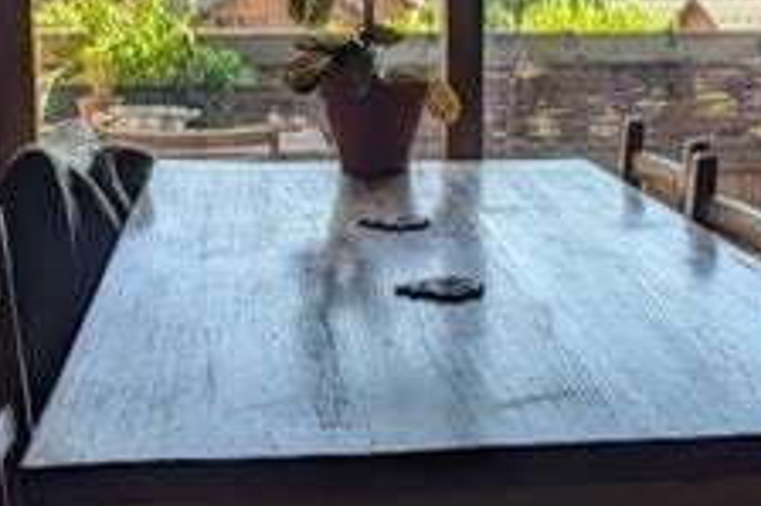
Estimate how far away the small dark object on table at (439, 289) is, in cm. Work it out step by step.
Edge pixels: (394, 290), (485, 290)
Real size ~ 10.5 cm
Size in the image = 485 - 394 = 91 px
Focal length ~ 1630 px
Distance = focal length * real size / size in the image = 1630 * 10.5 / 91 = 188.1 cm
